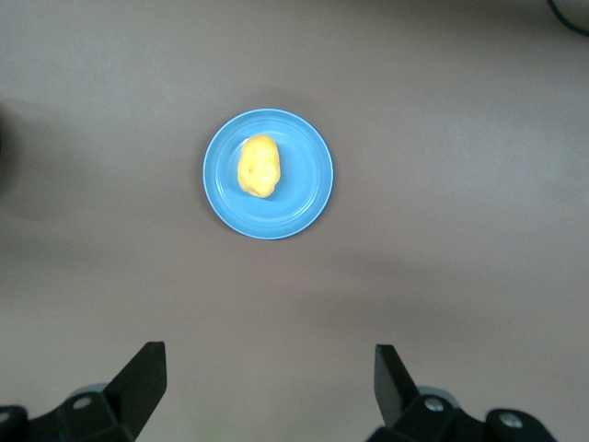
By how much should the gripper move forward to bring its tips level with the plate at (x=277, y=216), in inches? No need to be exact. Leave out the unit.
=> 16
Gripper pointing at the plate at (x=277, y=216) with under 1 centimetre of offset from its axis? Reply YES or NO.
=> NO
